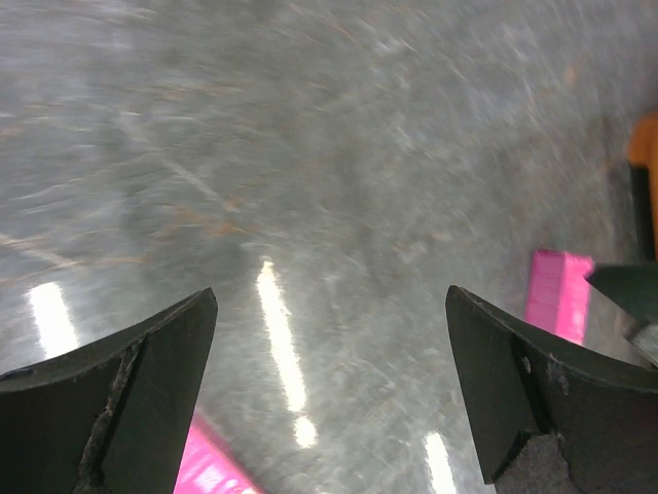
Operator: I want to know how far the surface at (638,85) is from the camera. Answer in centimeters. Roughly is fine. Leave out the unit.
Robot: 43
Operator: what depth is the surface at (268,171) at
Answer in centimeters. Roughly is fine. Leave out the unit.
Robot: 26
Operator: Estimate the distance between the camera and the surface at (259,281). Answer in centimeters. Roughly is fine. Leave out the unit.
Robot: 26
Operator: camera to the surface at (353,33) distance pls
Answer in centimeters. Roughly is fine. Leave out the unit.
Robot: 28
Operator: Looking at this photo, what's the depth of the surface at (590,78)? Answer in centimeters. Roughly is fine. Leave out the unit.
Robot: 40
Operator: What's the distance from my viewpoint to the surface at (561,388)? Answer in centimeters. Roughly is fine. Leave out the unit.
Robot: 7
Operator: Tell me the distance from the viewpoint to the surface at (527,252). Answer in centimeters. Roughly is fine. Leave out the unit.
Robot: 36
